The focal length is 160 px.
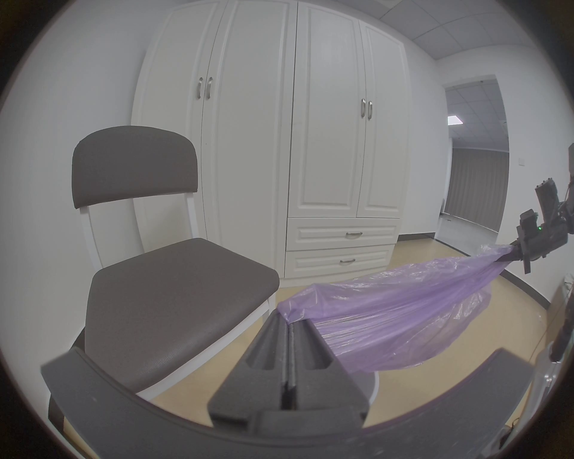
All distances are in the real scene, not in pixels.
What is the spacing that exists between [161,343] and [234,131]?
732mm

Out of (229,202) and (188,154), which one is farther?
(229,202)

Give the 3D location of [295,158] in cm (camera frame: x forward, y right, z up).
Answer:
(67.2, 4.0, 33.0)

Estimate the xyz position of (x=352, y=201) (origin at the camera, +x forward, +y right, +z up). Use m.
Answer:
(0.798, 0.356, 0.157)

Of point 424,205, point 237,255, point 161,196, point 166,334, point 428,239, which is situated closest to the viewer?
point 166,334

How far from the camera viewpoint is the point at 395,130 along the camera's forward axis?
27.45 inches

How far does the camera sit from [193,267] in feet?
1.052

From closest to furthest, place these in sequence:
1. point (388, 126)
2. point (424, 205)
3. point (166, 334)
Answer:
1. point (166, 334)
2. point (388, 126)
3. point (424, 205)

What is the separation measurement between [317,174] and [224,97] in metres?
0.560

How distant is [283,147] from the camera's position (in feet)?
2.117

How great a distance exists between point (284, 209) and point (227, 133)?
0.435 m

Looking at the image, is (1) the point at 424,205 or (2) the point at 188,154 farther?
(1) the point at 424,205

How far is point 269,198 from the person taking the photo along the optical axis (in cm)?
71.4

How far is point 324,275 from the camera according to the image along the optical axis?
93.6cm

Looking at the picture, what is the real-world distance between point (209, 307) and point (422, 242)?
2485 mm

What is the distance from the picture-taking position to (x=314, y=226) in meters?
0.802

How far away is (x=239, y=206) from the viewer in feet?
2.291

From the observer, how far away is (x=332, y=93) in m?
0.585

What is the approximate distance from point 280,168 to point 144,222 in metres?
0.743

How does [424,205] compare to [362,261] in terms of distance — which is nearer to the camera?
[362,261]

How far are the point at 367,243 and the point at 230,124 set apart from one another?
98.5 cm

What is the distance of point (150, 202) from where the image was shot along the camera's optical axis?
0.598 metres

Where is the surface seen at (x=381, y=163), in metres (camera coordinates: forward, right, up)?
(0.754, 0.536, 0.383)
